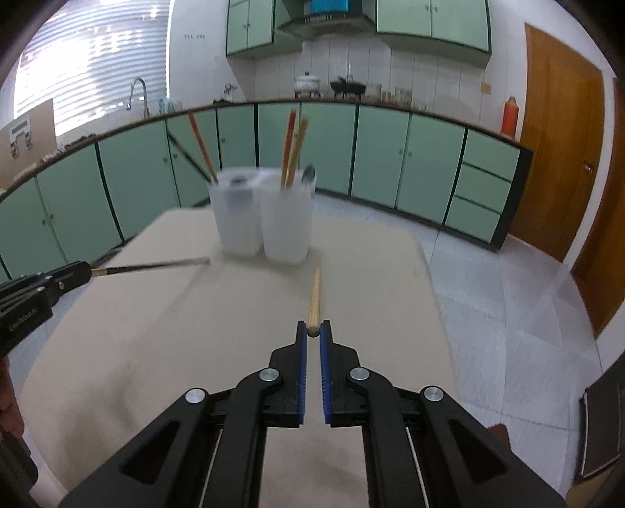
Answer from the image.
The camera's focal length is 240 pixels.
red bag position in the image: No red bag visible
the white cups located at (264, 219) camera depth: 12.4 inches
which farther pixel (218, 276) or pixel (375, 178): Pixel (375, 178)
